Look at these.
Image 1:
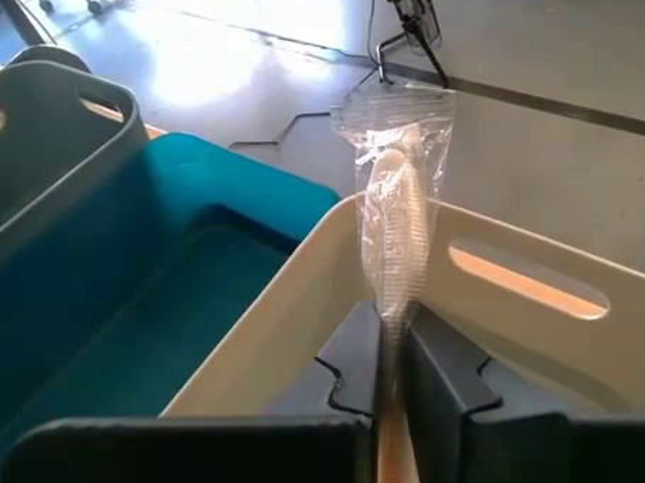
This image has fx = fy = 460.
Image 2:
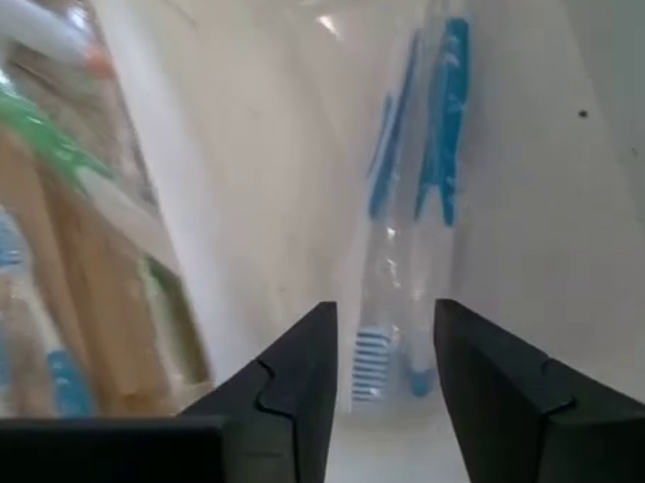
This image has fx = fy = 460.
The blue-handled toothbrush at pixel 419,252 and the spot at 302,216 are 42 mm apart.
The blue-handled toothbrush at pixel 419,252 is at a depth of 152 mm.
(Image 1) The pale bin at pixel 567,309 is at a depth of 163 mm.
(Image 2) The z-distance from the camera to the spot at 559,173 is 146 mm.
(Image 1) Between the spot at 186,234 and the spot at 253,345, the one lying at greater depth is the spot at 186,234.
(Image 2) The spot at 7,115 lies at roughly 178 mm from the camera.
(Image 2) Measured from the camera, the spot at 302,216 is 160 mm away.
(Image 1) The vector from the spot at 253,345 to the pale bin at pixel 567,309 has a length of 113 mm.
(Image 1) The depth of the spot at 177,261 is 278 mm.
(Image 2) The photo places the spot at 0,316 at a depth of 190 mm.
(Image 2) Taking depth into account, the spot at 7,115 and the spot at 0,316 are 80 mm apart.
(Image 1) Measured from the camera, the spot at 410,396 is 85 mm away.
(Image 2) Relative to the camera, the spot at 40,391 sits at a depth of 186 mm.
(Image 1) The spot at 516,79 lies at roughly 1681 mm from the camera.
